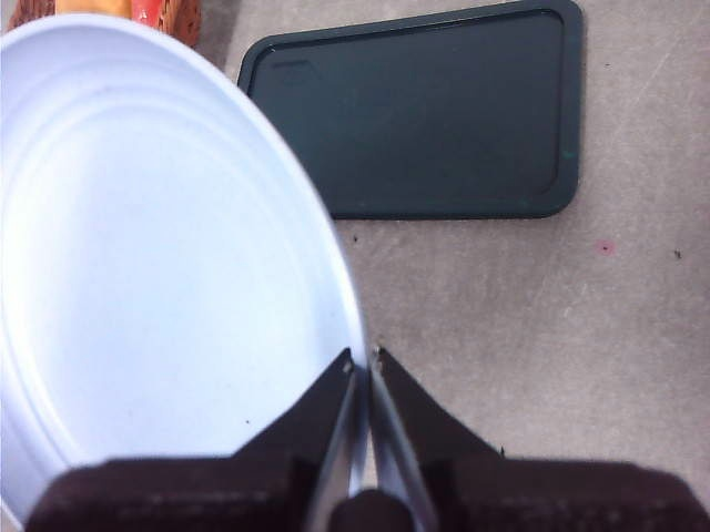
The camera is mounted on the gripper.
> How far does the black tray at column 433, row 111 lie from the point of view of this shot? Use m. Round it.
roughly 0.36 m
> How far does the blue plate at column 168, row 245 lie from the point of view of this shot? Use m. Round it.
roughly 0.17 m
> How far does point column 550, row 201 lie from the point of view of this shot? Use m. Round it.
roughly 0.31 m
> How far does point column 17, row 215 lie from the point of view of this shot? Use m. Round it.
roughly 0.19 m
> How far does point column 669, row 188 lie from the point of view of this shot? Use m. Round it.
roughly 0.29 m
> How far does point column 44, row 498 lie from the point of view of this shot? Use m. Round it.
roughly 0.05 m
